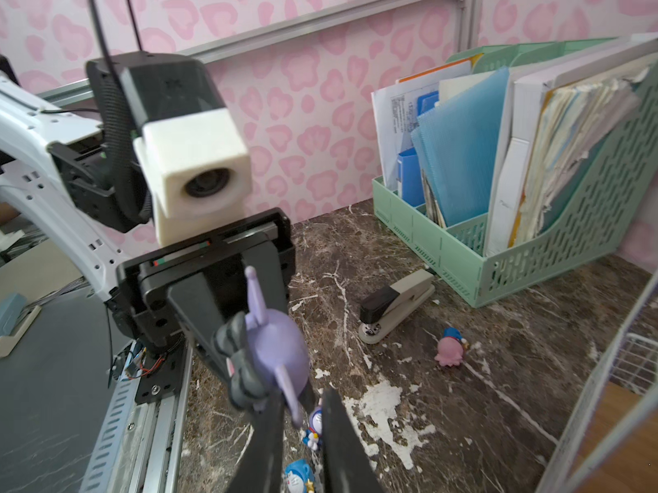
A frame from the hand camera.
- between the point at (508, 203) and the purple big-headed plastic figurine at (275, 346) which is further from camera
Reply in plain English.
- The point at (508, 203) is further.
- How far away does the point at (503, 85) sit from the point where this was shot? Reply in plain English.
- The depth is 41.8 centimeters.
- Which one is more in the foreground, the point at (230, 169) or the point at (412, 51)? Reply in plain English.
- The point at (230, 169) is closer.
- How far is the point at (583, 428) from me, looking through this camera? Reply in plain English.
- Roughly 24.2 centimeters from the viewpoint.
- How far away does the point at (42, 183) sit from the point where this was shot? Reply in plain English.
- 31.2 centimeters from the camera.
